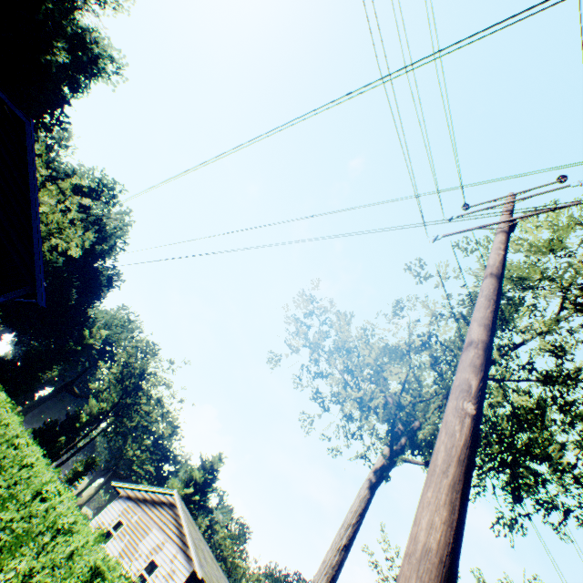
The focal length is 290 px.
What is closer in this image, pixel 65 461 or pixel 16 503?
pixel 16 503

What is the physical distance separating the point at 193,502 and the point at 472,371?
234ft

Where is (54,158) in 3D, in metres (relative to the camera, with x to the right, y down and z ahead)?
(-51.79, -28.93, 63.62)

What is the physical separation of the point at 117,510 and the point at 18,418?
10.8 metres

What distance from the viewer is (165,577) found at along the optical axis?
671 inches

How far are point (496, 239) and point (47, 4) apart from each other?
51.3 m

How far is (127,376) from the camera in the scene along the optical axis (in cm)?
5459

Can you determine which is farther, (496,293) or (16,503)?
(16,503)

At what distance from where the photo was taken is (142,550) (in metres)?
18.8

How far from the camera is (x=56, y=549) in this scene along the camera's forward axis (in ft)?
25.0

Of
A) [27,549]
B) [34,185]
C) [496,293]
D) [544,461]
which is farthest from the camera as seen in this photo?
[544,461]

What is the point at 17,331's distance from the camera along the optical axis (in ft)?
176

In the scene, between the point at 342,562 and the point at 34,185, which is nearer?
the point at 342,562

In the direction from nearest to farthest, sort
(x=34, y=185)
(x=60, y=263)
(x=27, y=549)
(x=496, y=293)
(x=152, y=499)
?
(x=496, y=293) → (x=27, y=549) → (x=34, y=185) → (x=152, y=499) → (x=60, y=263)

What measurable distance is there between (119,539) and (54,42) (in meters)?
53.2

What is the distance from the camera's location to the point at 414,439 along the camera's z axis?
10234 mm

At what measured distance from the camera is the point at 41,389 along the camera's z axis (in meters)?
78.9

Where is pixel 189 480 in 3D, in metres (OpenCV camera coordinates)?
(-20.89, 38.52, 59.41)

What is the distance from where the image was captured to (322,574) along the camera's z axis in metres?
8.13

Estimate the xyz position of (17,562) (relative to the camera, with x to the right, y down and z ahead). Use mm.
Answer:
(-7204, 7132, 7672)

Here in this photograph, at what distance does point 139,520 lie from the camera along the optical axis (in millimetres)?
20797

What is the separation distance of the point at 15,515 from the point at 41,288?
278 inches

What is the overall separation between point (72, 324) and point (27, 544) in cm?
5283
